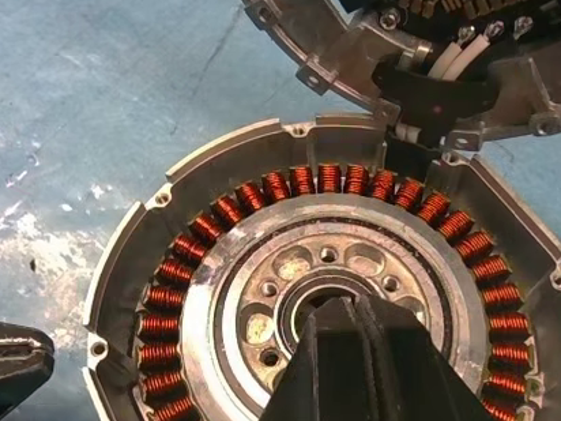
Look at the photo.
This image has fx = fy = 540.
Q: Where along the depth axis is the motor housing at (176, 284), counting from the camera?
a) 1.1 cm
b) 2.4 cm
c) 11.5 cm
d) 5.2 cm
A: c
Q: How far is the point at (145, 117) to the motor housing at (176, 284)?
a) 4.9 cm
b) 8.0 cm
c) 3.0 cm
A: b
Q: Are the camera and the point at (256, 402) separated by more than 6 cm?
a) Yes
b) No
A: a
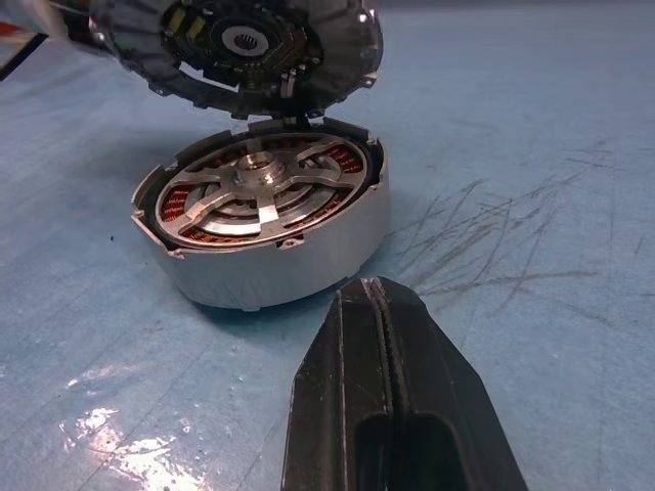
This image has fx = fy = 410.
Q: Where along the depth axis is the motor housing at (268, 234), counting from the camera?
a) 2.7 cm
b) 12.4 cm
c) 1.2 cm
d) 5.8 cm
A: b
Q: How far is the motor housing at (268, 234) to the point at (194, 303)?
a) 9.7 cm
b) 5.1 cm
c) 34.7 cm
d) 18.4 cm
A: b
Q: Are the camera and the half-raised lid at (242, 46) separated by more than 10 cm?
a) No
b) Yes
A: b
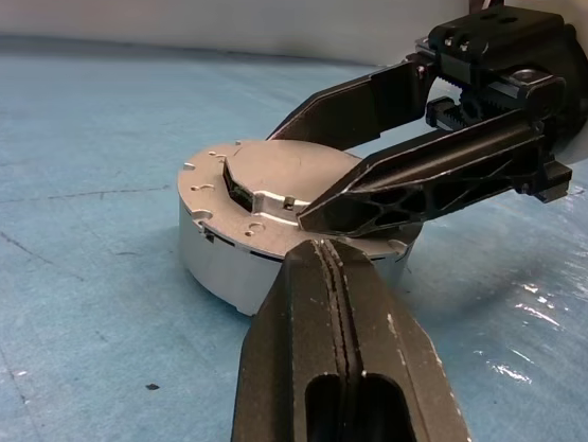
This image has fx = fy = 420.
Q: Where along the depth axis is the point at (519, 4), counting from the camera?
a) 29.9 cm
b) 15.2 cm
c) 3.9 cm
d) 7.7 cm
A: b
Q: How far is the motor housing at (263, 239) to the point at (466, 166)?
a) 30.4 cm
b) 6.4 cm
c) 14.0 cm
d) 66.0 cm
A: b
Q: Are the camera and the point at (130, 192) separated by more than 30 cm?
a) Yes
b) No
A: b
